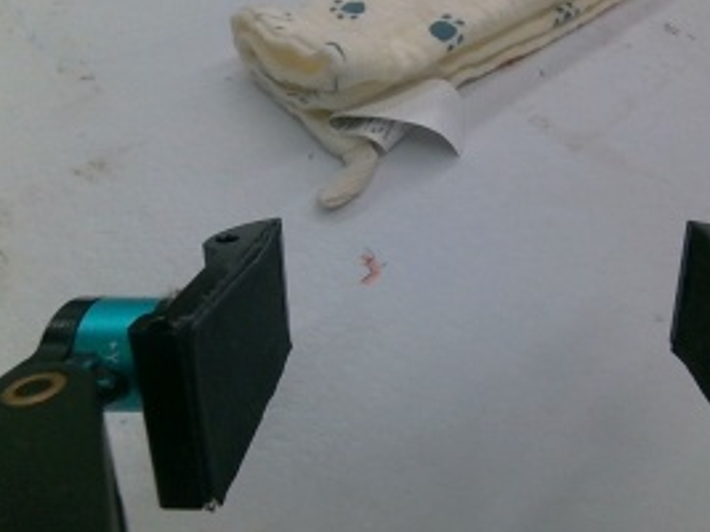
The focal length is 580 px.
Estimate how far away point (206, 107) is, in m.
0.225
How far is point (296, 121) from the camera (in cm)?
22.2
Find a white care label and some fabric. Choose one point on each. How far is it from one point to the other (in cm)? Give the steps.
White care label: pixel (424, 105), depth ≈ 20.9 cm
Fabric: pixel (474, 6), depth ≈ 22.6 cm
Gap in the image plane ≈ 4.7 cm
Depth gap = 22.6 − 20.9 = 1.7 cm
Total distance = √(gap in the image plane² + depth gap²) = √(4.7² + 1.7²) = 5.0 cm
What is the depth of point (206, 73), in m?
0.239
